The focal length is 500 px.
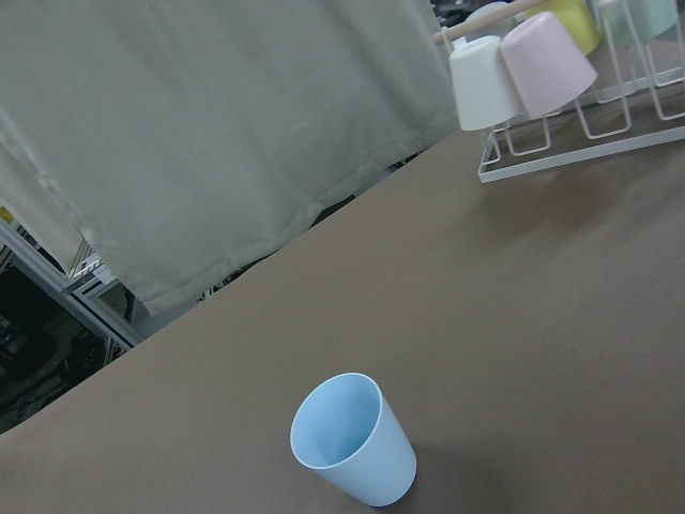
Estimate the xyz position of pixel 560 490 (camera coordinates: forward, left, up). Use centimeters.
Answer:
(32.8, -14.3, -15.3)

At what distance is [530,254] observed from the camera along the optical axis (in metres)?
0.498

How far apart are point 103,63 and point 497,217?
95.7 cm

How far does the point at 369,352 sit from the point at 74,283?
105.5 cm

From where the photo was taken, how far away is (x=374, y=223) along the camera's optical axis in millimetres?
693

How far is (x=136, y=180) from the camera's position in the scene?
120.4cm

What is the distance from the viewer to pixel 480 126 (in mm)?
558

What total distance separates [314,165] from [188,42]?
1.353ft

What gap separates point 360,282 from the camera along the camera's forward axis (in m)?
0.610

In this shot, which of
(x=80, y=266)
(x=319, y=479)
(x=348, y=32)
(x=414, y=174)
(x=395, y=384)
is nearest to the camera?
(x=319, y=479)

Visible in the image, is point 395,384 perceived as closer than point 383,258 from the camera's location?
Yes

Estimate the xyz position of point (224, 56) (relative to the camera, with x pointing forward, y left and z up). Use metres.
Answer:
(1.158, 0.276, 0.474)

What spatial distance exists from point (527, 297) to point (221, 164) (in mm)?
958

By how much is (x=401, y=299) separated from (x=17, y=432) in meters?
0.661

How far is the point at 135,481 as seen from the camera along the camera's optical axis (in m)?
0.552

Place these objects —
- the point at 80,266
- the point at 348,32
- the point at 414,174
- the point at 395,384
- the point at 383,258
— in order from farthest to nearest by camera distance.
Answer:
the point at 80,266
the point at 348,32
the point at 414,174
the point at 383,258
the point at 395,384

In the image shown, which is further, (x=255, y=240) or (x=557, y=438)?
(x=255, y=240)

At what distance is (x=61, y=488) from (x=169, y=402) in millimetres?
166

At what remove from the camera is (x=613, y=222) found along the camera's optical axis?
473 millimetres

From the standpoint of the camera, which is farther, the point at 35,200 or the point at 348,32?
the point at 35,200

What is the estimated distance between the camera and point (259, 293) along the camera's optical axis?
711mm

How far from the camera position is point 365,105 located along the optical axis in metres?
1.293

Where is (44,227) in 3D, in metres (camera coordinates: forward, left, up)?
(1.359, 0.817, 0.089)
